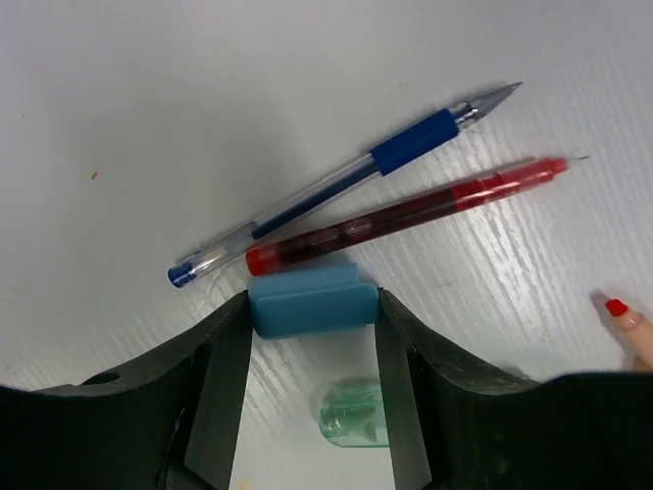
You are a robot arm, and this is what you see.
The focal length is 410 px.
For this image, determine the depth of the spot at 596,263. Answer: 0.149 m
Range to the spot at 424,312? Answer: 0.154 m
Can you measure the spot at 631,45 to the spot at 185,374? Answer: 0.167 m
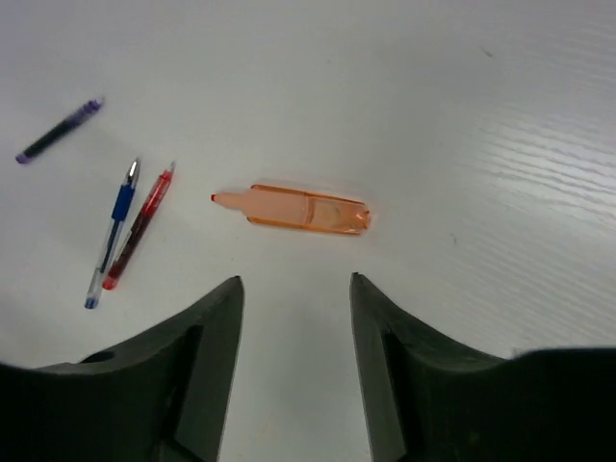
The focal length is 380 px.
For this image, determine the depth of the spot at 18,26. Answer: 0.366 m
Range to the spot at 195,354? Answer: 0.087 m
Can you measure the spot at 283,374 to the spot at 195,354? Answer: 0.185 m
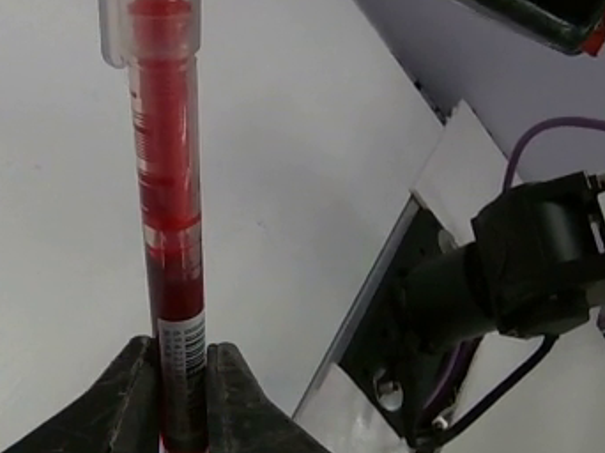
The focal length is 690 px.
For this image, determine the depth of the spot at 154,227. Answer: 0.114 m
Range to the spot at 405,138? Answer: 0.628 m
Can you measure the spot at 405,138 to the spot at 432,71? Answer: 0.145 m
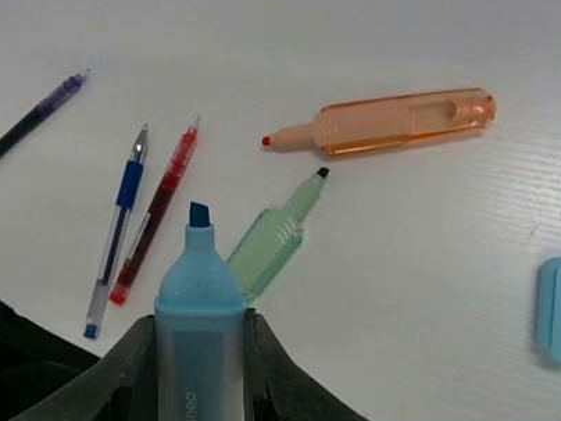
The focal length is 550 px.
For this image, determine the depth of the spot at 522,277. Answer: 0.260 m
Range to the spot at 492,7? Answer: 0.294 m
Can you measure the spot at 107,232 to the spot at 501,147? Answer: 0.226 m
